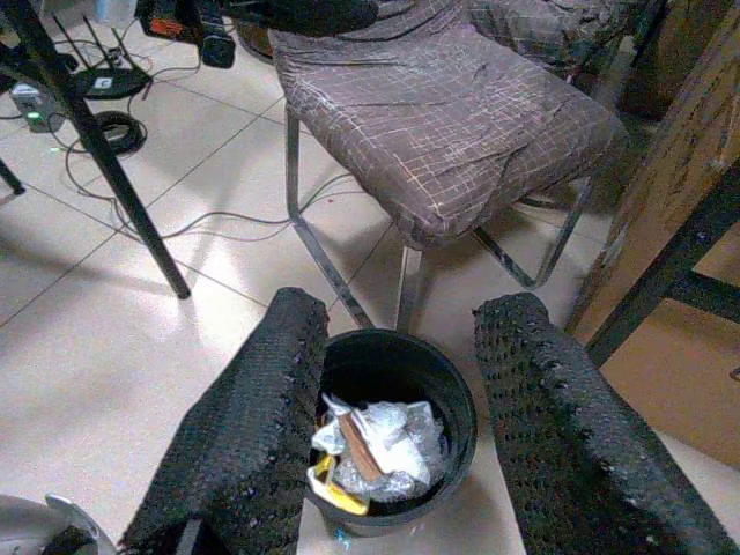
If you measured straight from the spot at pixel 415,464 to the spot at pixel 229,134 with a ruler, what would you get? roughly 101.9 centimetres
Please give distance of the spot at pixel 683,123 from the spot at pixel 242,246. roughly 87.5 centimetres
What's the depth of the spot at pixel 478,58 in this frame? roughly 78.9 centimetres
dist the spot at pixel 697,162 to the spot at pixel 143,93? roughly 144.2 centimetres
Depth estimate for the spot at pixel 143,93, please. roughly 142.2 centimetres
